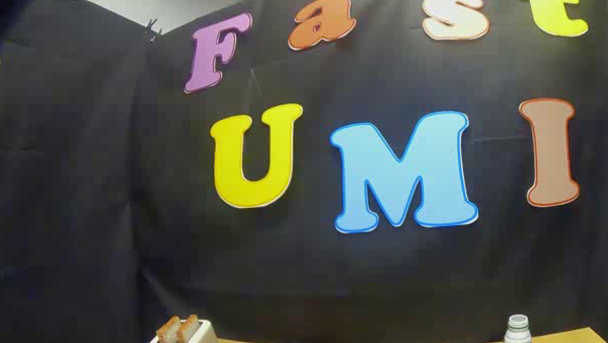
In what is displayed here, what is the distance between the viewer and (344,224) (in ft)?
2.690

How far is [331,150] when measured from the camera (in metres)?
0.857

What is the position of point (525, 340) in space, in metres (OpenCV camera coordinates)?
(0.357, 0.335, 0.403)

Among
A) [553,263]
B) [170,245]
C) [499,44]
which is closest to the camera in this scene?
[553,263]

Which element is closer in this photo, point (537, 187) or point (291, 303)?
point (537, 187)

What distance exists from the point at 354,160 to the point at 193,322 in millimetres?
594

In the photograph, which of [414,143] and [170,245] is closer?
[414,143]

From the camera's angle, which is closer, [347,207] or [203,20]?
[347,207]

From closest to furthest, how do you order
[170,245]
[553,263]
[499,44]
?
[553,263], [499,44], [170,245]

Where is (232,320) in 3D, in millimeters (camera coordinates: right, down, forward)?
(-261, 493, 932)

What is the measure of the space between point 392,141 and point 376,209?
0.196 m

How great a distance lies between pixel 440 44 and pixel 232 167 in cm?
68.8

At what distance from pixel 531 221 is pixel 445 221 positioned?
0.218m

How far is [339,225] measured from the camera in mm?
823

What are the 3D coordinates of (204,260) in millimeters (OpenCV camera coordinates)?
(-331, 288, 982)

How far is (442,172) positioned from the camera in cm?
74.4

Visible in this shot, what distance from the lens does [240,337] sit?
918 millimetres

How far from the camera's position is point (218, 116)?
3.335 feet

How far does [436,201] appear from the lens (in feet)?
2.427

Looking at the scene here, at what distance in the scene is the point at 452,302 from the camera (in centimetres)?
69.6

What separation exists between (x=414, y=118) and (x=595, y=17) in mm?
706

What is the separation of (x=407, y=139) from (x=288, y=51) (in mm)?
489

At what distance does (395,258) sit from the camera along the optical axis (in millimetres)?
763
